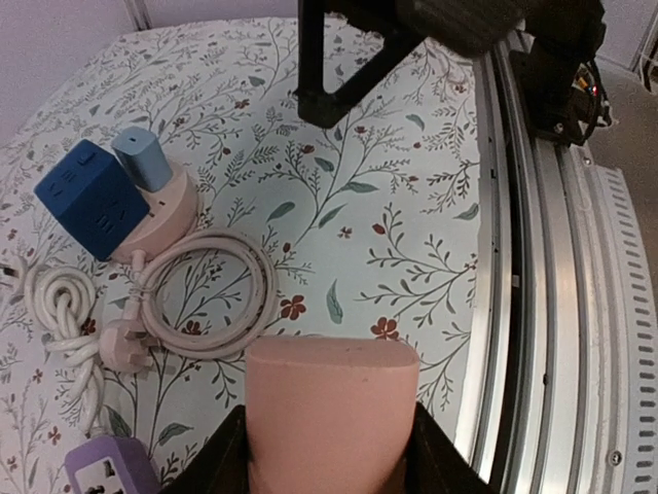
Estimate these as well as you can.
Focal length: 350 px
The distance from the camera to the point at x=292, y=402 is 0.071 metres.
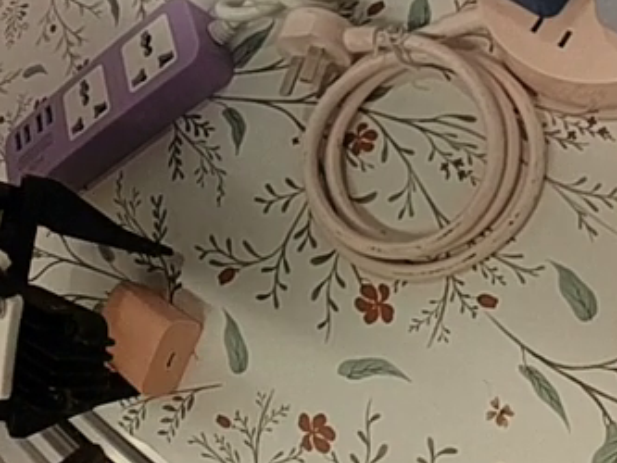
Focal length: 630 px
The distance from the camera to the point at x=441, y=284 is 0.253 metres.
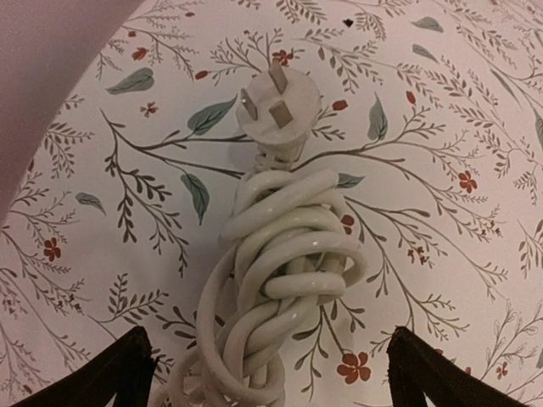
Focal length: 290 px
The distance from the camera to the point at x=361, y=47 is 0.171 metres.
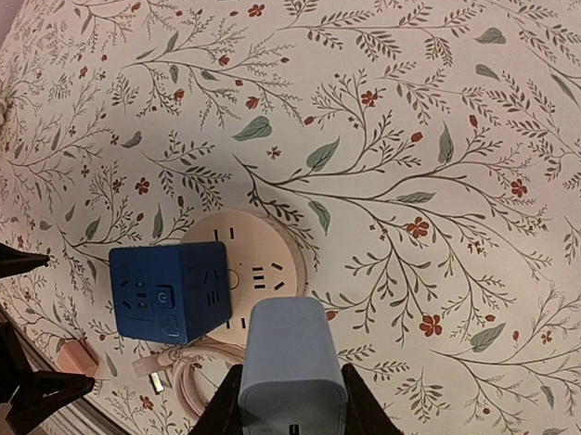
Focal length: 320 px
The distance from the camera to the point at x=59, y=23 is 0.340 metres.
